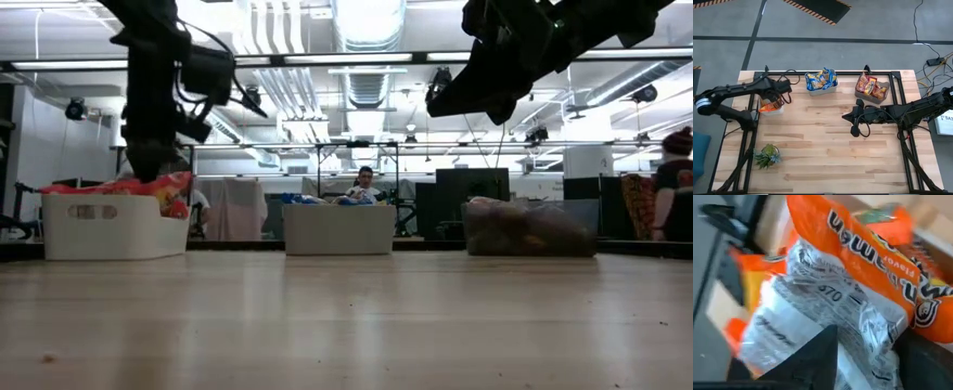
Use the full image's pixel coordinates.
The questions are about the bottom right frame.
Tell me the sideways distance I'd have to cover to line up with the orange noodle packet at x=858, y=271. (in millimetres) 5 millimetres left
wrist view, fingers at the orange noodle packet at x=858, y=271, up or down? up
